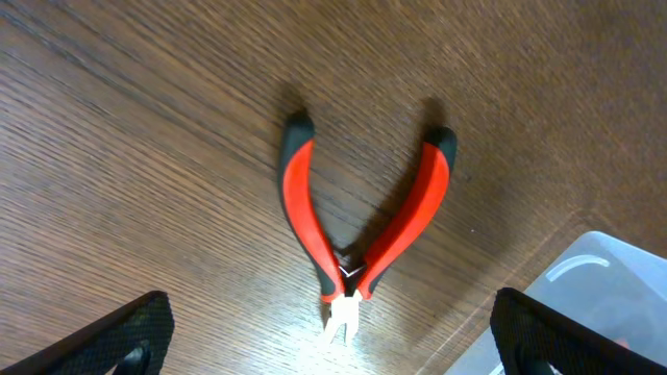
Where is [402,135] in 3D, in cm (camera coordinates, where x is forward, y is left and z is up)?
(13.9, -2.8, 2.1)

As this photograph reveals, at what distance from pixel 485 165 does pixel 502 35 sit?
0.054 meters

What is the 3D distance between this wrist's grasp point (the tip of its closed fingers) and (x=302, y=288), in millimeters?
64

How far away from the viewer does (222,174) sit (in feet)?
0.425

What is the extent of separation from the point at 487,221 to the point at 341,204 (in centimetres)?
7.5

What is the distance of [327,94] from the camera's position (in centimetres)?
12.7

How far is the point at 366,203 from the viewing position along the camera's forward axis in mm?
147

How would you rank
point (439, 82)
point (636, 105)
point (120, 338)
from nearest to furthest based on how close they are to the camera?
point (120, 338), point (439, 82), point (636, 105)

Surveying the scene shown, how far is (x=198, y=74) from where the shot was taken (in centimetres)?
11.5

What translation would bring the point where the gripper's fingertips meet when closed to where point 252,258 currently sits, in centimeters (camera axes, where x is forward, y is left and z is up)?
(5.1, 3.4, 0.3)

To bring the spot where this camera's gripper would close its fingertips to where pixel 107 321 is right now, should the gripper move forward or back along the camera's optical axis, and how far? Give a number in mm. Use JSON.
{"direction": "back", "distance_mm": 22}

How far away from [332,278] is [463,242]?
69 millimetres

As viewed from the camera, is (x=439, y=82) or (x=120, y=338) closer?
(x=120, y=338)

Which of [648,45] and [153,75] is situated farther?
[648,45]

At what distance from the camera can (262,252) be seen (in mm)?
146

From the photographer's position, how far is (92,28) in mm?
104

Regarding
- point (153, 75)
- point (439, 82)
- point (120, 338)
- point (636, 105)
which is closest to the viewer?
point (120, 338)

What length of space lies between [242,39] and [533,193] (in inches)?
5.83

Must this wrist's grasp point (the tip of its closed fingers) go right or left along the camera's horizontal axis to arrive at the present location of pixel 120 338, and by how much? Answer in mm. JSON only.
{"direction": "left", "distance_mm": 46}

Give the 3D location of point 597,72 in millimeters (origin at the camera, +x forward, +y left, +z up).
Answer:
(148, -116, 51)

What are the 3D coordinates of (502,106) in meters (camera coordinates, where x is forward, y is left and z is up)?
(0.144, -0.072, 0.035)

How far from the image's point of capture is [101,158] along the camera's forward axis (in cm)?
11.9

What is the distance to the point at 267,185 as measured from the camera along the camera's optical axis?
0.443 ft

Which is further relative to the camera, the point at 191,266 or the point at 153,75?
the point at 191,266

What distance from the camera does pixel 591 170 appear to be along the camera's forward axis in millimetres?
167

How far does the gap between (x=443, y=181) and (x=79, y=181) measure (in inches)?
5.36

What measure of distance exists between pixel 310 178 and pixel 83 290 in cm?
10.2
